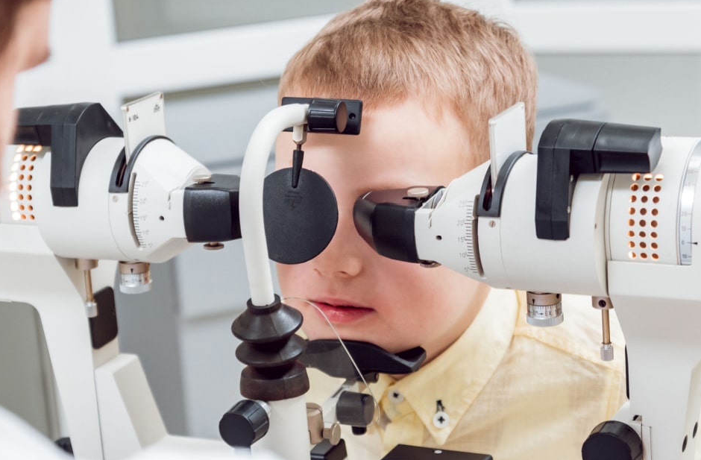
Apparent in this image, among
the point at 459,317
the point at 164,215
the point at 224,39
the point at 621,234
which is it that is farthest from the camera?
the point at 224,39

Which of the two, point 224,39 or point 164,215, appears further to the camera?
point 224,39

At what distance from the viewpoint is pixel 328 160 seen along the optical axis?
1.04 metres

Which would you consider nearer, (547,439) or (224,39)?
(547,439)

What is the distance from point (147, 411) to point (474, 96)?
1.46 feet

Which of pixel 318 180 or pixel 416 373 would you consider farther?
pixel 416 373

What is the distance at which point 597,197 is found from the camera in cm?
80

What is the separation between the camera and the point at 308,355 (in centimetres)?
103

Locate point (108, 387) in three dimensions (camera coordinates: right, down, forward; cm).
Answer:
(-23, 15, 106)

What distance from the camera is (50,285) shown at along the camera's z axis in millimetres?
1046

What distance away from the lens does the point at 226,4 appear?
7.00 feet

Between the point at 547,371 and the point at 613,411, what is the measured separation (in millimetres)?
76

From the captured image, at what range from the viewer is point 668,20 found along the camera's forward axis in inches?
89.0

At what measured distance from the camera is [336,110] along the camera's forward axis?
0.94 meters

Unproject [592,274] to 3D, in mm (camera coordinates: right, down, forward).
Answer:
(171, 32, 806)

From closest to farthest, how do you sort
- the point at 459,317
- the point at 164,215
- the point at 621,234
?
the point at 621,234
the point at 164,215
the point at 459,317

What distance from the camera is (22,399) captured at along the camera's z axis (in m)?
2.09

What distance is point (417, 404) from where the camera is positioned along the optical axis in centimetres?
115

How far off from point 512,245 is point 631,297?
0.09 m

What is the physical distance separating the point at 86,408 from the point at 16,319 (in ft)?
3.38

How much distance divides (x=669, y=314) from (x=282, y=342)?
0.30 m

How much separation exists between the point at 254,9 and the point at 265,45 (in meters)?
0.09

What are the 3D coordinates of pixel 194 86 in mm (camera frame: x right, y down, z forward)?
(-283, -261, 2059)
